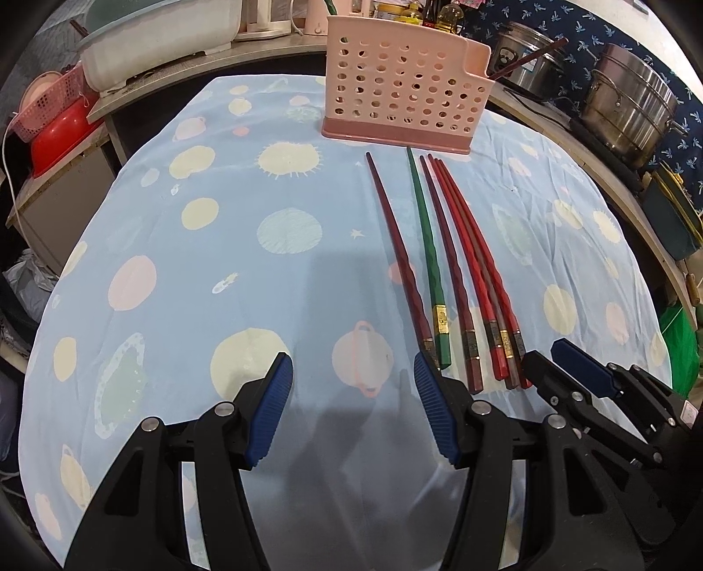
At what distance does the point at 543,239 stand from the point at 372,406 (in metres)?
0.23

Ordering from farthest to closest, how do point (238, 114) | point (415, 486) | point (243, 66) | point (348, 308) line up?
1. point (243, 66)
2. point (238, 114)
3. point (348, 308)
4. point (415, 486)

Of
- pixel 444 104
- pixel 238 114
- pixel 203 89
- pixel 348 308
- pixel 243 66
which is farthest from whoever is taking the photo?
pixel 243 66

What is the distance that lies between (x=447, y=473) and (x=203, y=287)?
0.18 metres

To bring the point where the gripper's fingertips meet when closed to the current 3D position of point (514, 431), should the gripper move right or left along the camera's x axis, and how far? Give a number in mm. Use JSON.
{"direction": "right", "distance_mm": 52}

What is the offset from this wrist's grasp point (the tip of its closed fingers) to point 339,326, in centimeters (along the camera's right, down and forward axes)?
(-0.7, -1.1, 2.4)

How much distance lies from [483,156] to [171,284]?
36.1 centimetres

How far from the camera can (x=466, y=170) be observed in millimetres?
264

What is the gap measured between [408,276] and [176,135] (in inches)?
12.98

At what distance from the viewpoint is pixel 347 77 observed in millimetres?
213

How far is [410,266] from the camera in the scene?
0.18 meters

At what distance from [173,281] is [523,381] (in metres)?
0.24

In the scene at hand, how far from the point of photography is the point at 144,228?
0.580ft

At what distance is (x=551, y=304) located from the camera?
0.594 ft

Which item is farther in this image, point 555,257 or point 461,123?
point 461,123

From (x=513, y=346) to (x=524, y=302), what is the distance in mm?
43

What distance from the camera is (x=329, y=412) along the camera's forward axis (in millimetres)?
127

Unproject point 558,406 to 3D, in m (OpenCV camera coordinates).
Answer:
(0.104, 0.061, 0.097)

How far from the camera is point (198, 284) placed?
0.16m

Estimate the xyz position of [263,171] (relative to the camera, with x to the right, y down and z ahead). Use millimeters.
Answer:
(-81, -105, 225)

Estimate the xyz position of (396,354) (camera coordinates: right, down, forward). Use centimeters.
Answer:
(2.6, 3.9, 14.9)

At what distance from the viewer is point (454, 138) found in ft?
0.89

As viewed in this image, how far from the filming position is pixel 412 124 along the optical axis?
256 mm

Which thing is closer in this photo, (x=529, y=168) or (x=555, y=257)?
(x=555, y=257)

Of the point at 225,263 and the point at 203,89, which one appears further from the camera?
the point at 203,89

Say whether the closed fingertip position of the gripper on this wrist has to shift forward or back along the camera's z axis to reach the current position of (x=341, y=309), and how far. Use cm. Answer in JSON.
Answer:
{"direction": "forward", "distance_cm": 3.1}

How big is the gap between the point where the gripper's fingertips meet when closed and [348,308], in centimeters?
3.8
